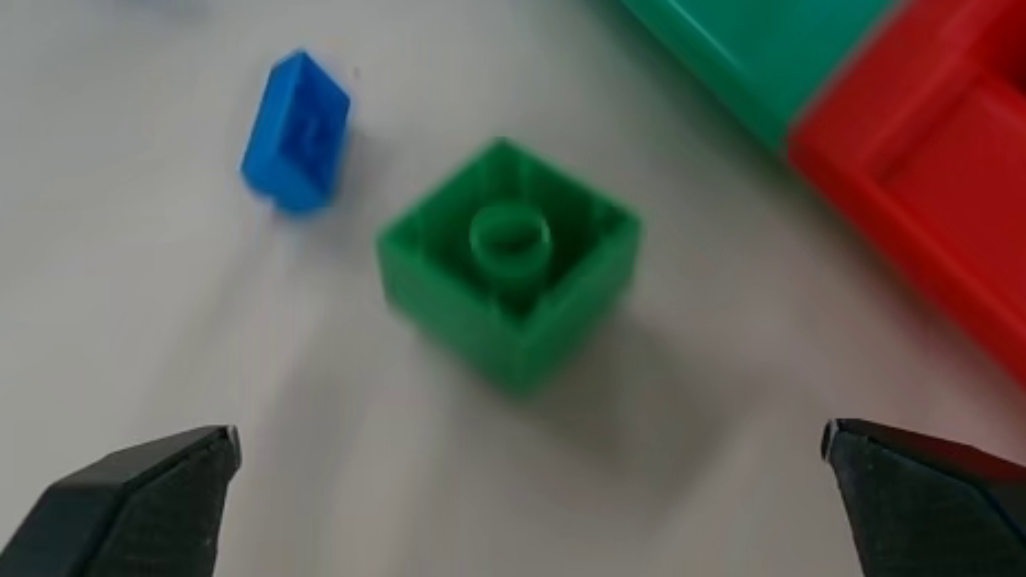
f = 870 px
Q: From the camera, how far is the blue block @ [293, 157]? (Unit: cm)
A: 17.1 centimetres
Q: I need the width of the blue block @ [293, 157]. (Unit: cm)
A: 1.9 centimetres
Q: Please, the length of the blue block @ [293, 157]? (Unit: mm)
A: 31 millimetres
